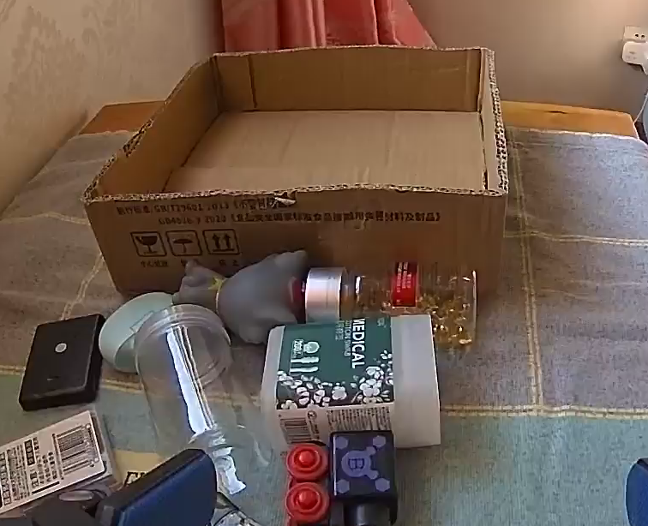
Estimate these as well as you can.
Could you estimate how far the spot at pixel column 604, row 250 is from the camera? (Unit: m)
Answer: 0.411 metres.
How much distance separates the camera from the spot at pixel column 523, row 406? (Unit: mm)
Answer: 317 millimetres.
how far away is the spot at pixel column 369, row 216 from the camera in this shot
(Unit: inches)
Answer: 13.9 inches.
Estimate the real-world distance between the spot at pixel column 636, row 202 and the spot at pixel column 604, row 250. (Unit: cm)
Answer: 7.5 centimetres.
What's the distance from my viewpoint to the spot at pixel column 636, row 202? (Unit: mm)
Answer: 453 millimetres.
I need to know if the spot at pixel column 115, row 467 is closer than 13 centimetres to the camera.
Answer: No.
